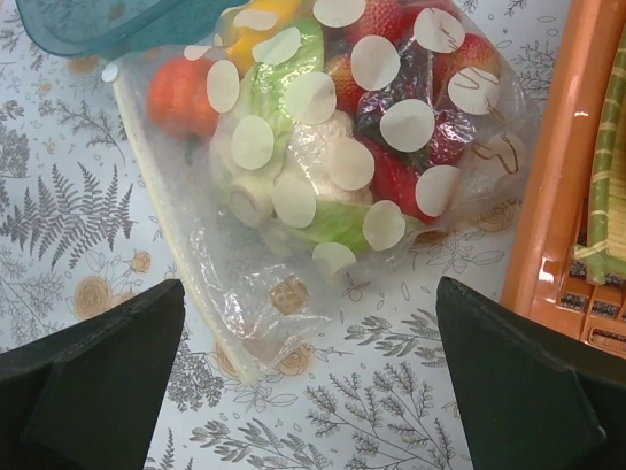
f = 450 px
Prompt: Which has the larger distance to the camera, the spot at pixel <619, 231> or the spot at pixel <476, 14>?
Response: The spot at pixel <476, 14>.

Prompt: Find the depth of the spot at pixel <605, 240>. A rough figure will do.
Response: 23 cm.

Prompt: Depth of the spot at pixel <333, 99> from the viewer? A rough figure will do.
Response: 24 cm.

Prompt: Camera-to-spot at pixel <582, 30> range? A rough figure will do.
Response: 14 cm.

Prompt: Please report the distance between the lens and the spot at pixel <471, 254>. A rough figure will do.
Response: 30 cm.

